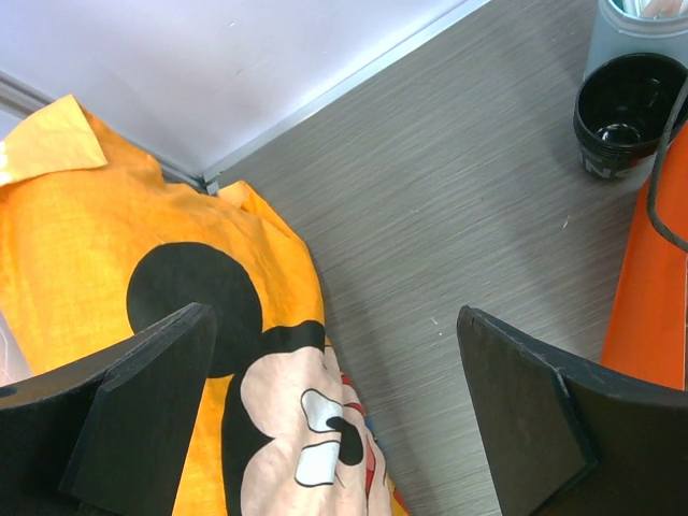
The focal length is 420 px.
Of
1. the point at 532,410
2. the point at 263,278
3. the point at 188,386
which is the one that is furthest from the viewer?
the point at 263,278

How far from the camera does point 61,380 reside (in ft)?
0.26

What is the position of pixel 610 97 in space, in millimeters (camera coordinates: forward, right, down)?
(416, 264, -162)

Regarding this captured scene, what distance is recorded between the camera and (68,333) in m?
0.34

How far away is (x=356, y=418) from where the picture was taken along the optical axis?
474 millimetres

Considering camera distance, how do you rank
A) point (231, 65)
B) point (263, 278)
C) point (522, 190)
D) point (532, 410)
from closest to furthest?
point (532, 410), point (263, 278), point (522, 190), point (231, 65)

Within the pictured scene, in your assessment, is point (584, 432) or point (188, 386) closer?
point (584, 432)

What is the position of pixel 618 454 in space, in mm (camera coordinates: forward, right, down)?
(64, 42, 30)

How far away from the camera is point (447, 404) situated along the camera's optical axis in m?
0.50

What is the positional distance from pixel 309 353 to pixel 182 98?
41.6 cm

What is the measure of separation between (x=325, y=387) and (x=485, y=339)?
340mm

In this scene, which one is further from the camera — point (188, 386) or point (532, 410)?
point (188, 386)

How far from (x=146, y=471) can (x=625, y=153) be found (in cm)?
43.2

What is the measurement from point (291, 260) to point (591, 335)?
357 mm

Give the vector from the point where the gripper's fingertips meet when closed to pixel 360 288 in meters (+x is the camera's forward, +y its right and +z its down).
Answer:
(0.422, 0.025, 0.020)

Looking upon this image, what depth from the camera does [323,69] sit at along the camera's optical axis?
0.64 metres

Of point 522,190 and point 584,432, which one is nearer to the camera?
point 584,432

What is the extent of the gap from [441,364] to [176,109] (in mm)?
513

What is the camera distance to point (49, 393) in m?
0.07

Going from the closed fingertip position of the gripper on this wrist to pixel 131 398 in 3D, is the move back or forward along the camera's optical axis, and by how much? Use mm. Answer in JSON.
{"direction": "back", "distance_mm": 60}

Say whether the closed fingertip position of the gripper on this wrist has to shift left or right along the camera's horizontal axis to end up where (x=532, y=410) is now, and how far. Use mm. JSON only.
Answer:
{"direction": "right", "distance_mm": 45}

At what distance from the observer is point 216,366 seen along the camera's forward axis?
36.4 cm

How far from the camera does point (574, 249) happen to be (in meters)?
0.47

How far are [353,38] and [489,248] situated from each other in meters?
0.36

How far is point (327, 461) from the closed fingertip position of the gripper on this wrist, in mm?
297

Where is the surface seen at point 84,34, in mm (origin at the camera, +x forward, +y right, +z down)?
(478, -299, -258)

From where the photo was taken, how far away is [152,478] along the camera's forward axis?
0.10 meters
